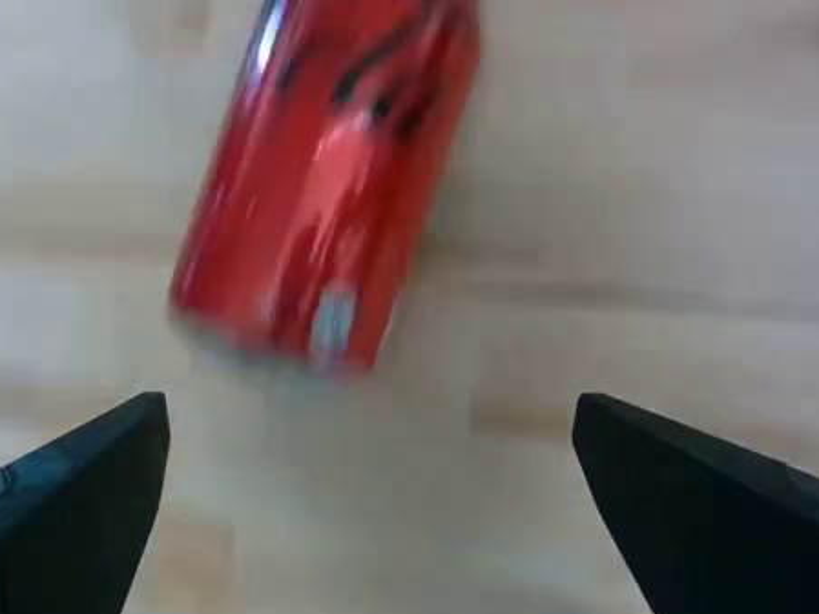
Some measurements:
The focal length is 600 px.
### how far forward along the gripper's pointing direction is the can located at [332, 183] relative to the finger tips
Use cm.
5.8 cm

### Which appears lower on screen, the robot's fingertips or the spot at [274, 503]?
the spot at [274, 503]

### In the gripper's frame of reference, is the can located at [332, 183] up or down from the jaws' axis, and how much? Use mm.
up by 36 mm

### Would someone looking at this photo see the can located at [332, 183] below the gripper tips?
no

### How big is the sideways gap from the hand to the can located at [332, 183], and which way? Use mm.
left by 11 mm

